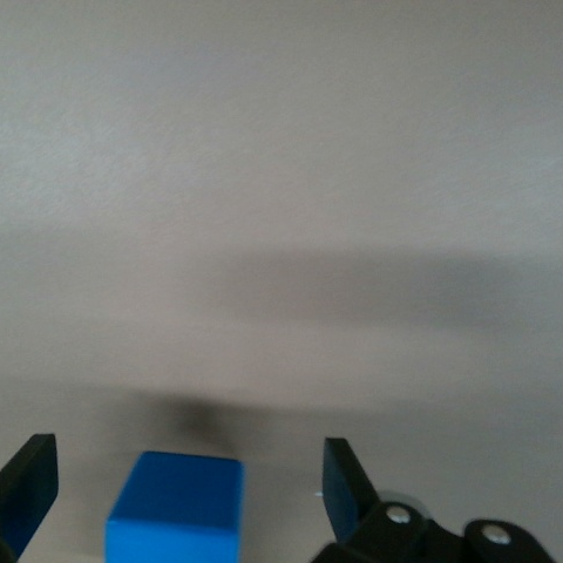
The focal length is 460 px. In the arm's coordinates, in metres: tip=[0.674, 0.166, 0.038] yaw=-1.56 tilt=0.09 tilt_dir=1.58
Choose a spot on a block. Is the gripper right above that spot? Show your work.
Block: pixel (177, 506)
Where the gripper would land: (207, 406)
Gap right in the image: about -0.007 m
Gap up in the image: about -0.026 m
Image right, in the arm's axes = (cos(yaw), sin(yaw)) = (cos(-1.56), sin(-1.56)) = (0.011, -1.000)
Image up, in the arm's axes = (-sin(yaw), cos(yaw)) = (1.000, 0.011)
Move = gap right * image right + gap up * image up = -0.007 * (0.011, -1.000) + (-0.026) * (1.000, 0.011) = (-0.026, 0.007) m
New position = tip + move = (0.674, 0.166) + (-0.026, 0.007) = (0.648, 0.173) m
Distance to move = sqrt((-0.026)^2 + 0.007^2) = 0.027 m
Lined up (within 0.02 m)? 0.027 >= 0.02, so no
